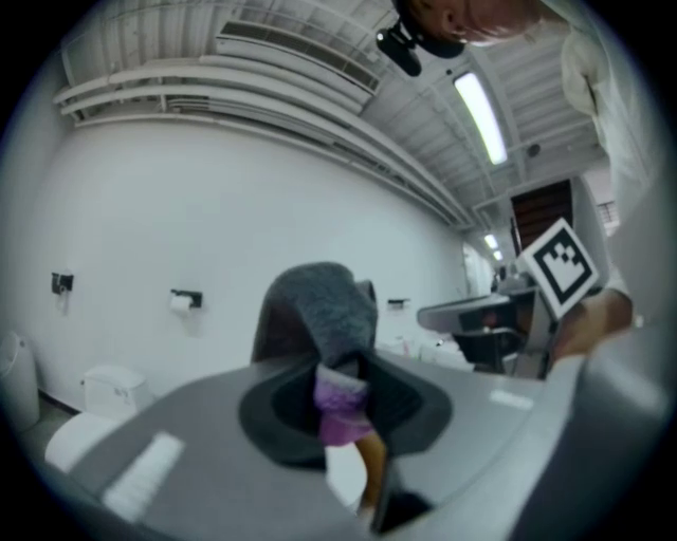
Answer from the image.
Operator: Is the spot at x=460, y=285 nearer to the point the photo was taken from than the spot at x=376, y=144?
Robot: No
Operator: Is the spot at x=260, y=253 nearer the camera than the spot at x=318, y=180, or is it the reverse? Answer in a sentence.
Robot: Of the spot at x=260, y=253 and the spot at x=318, y=180, the camera is closer to the spot at x=260, y=253.
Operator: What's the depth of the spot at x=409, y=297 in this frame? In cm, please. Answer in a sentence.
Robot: From the look of it, the spot at x=409, y=297 is 174 cm from the camera.
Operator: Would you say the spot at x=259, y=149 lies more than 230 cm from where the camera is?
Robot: No
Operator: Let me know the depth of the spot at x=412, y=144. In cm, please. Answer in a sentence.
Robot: The spot at x=412, y=144 has a depth from the camera of 153 cm.
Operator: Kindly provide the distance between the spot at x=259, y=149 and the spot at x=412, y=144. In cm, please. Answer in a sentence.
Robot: Taking depth into account, the spot at x=259, y=149 and the spot at x=412, y=144 are 170 cm apart.
